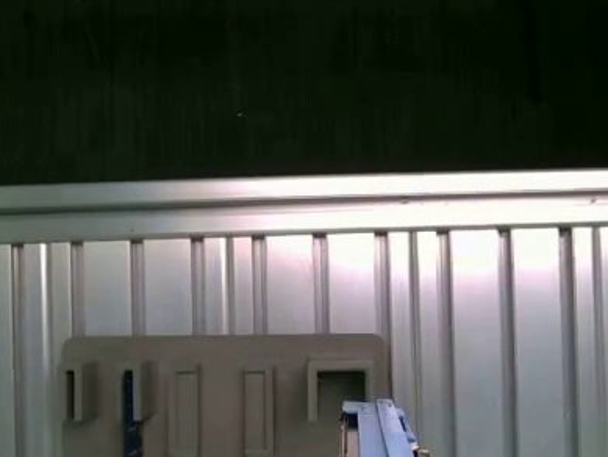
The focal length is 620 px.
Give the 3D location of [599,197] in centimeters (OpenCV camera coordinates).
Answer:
(19.1, -2.0, 39.0)

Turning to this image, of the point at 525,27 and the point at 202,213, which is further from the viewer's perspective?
the point at 525,27

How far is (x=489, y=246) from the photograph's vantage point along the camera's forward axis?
39.3cm

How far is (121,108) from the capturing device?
1.274m

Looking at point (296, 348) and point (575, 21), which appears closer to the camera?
point (296, 348)

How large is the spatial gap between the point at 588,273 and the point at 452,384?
11.4cm

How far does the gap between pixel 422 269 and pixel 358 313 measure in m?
0.050

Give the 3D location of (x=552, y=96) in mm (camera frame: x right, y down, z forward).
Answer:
(488, -259, 1206)

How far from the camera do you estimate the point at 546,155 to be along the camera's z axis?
1.193 m

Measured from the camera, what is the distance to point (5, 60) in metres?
1.303

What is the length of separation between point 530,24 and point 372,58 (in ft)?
1.046

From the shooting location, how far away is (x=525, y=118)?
47.43 inches

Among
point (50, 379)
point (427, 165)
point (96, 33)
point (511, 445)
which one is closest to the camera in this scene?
point (511, 445)

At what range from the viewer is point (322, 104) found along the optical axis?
124.0 centimetres

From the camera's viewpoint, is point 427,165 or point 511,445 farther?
point 427,165

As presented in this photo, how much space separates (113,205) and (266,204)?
0.099 m

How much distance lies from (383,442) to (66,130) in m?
1.221

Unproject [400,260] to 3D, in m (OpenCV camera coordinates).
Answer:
(0.063, 0.021, 0.396)

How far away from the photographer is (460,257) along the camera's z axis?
394 mm

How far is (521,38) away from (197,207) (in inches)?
40.17

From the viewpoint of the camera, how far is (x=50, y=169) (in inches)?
50.18

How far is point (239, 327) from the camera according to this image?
15.63 inches

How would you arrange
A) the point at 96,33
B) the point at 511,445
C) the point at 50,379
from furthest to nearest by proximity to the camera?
the point at 96,33 > the point at 50,379 > the point at 511,445
